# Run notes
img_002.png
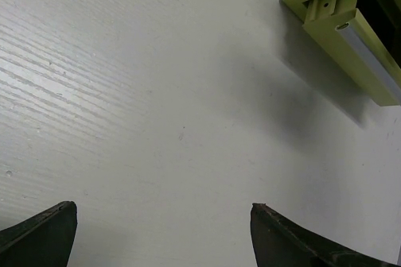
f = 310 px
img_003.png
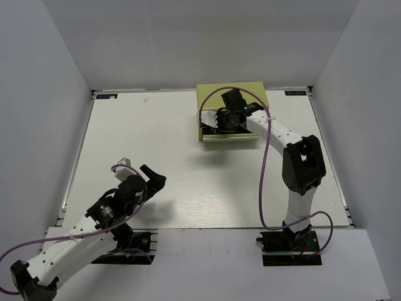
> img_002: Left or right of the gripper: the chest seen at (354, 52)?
The chest seen at (354, 52) is positioned to the gripper's right.
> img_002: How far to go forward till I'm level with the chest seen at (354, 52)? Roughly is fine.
Measured along the approach axis, the fingertips are short of the chest seen at (354, 52) by 25 cm.
